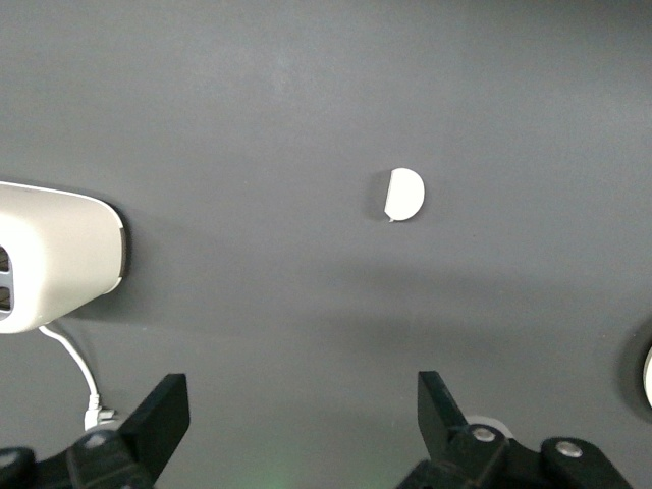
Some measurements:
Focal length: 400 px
How far into the scene is the white appliance at (51, 255), counting from the camera? Roughly is fine. Use a full sentence. The white appliance at (51, 255) appears at a camera distance of 15 inches.
depth of the point at (247, 122)
Roughly is fine. Use a full sentence. Relative to the camera, the point at (247, 122) sits at a depth of 20 inches.
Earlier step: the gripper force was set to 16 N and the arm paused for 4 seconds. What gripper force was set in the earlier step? 16 N
Give the depth of the point at (181, 123) relative to the camera. Roughly is fine. Use a full sentence. The distance between the lens and the point at (181, 123) is 20 inches.
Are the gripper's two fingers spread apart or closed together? Spread apart
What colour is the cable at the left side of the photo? White
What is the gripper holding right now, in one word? Nothing
Distance of the point at (346, 309) from the lens? Roughly is fine. Use a full sentence. From the lens, the point at (346, 309) is about 21 inches away.
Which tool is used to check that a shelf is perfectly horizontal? A spirit level
